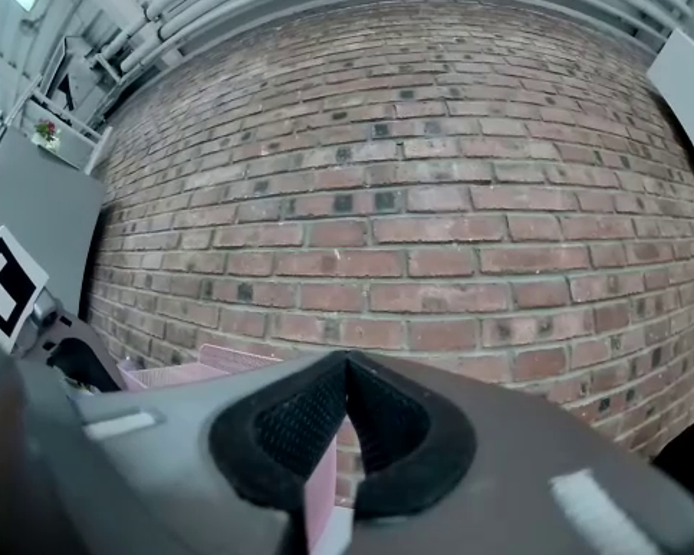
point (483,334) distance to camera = 32.0 centimeters
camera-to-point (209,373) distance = 40.4 centimeters
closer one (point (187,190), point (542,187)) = Point (542,187)
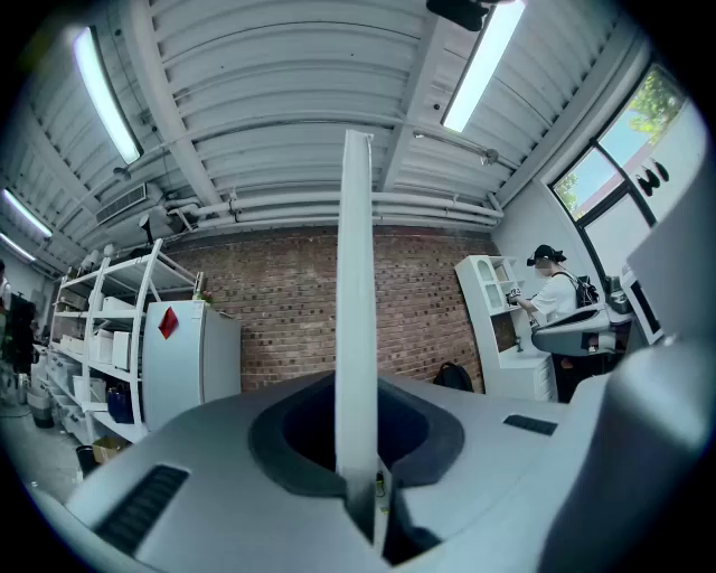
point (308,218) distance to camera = 162.2 centimeters
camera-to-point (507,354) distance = 146.6 centimeters
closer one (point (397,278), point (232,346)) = Point (232,346)
